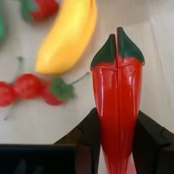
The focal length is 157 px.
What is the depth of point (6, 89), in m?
0.15
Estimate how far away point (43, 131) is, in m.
0.16
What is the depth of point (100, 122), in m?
0.09
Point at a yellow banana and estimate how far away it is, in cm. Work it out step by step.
Pixel: (66, 35)
Opposite edges: (51, 28), (87, 46)
Apparent size = √((87 - 51)² + (46 - 28)²) = 40 px
Real size ≈ 3.6 cm
Distance from the camera = focal length × real size / apparent size = 157 × 3.6 / 40 = 14.1 cm
